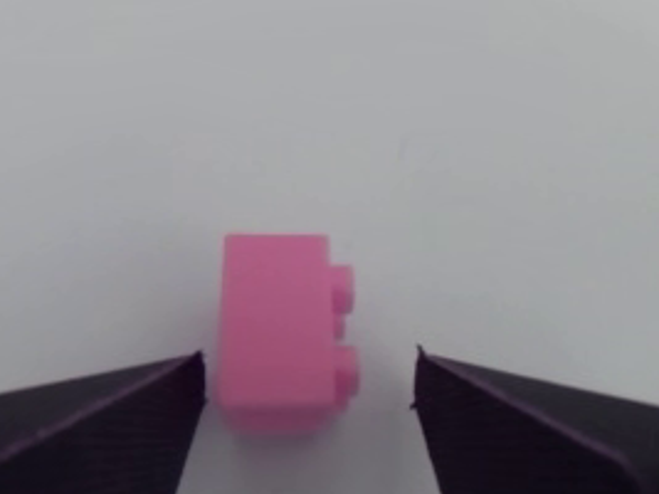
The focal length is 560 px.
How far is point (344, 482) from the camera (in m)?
0.107
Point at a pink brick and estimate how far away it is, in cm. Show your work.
Location: (287, 334)
Endpoints: (285, 235), (285, 433)
Apparent span = 433 - 235 = 198 px
Real span ~ 3.5 cm
Depth = focal length * real span / apparent span = 560 * 3.5 / 198 = 9.9 cm
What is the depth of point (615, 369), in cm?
12.0
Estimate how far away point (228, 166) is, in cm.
14.5
